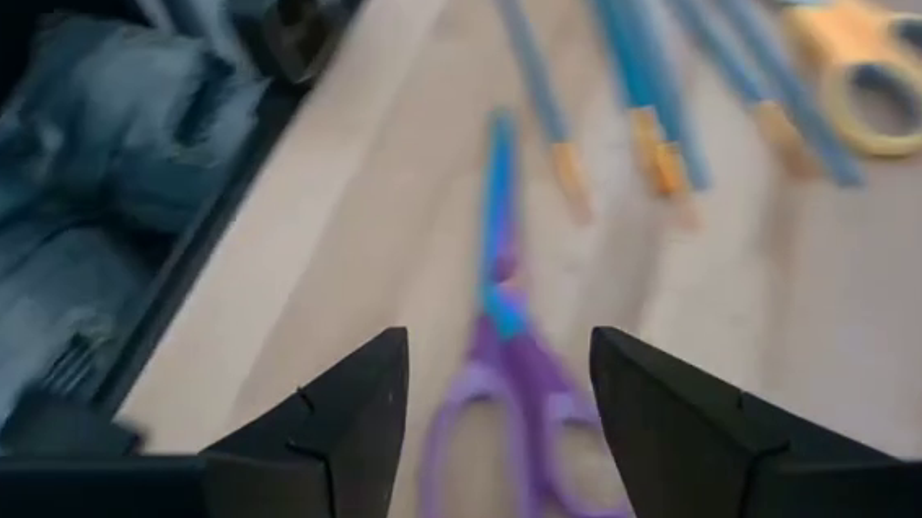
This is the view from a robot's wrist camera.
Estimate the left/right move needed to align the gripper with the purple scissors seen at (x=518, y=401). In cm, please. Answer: Right 1.5 centimetres.
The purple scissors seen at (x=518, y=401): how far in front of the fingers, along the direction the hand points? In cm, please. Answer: Approximately 6.2 centimetres.
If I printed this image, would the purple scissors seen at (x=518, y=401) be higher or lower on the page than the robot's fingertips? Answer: Lower.
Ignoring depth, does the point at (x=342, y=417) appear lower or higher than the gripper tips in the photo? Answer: Lower.
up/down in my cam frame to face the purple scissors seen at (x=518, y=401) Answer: Down.
